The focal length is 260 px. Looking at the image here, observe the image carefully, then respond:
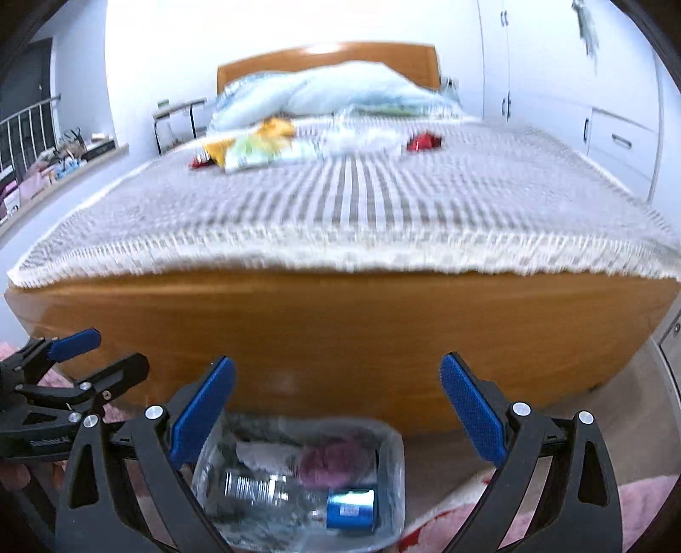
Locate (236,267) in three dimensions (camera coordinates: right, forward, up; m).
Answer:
(-0.073, 0.176, 0.010)

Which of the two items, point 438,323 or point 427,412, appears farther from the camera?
point 427,412

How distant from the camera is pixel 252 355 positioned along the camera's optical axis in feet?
0.736

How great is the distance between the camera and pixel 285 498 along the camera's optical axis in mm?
284

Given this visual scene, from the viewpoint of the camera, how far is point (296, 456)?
331 millimetres

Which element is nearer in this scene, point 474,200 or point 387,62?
point 474,200

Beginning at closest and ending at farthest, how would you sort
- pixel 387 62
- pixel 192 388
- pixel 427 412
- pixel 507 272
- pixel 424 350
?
1. pixel 192 388
2. pixel 507 272
3. pixel 424 350
4. pixel 427 412
5. pixel 387 62

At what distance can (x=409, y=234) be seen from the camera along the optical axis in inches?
6.61

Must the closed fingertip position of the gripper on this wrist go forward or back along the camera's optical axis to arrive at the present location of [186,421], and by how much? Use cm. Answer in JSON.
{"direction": "back", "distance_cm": 6.4}

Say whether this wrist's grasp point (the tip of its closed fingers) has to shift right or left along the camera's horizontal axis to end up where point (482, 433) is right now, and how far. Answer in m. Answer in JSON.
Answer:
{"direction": "right", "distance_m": 0.048}

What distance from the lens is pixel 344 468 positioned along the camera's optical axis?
0.308m

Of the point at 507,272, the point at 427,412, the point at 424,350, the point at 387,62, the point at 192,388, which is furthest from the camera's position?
the point at 387,62

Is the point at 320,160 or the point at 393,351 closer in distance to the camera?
the point at 393,351

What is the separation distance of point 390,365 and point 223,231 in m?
0.179

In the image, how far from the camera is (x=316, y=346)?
8.32 inches

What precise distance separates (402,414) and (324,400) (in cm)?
10.6

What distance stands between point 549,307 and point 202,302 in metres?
0.292

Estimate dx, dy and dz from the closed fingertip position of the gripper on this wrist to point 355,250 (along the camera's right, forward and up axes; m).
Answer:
(0.009, 0.035, 0.056)

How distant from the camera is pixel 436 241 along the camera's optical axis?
16.5 cm

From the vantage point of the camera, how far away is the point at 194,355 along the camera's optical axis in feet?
0.764

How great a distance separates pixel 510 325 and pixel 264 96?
5.271 ft

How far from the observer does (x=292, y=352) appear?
0.218 meters

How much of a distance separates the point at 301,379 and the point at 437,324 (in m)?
0.142

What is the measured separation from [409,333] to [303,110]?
135.7cm

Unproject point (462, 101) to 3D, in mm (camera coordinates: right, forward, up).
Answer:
(987, 1557, 1439)

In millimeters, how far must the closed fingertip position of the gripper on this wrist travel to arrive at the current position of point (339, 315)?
59

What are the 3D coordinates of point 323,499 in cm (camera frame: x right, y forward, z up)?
(-2.2, 27.8, -31.0)
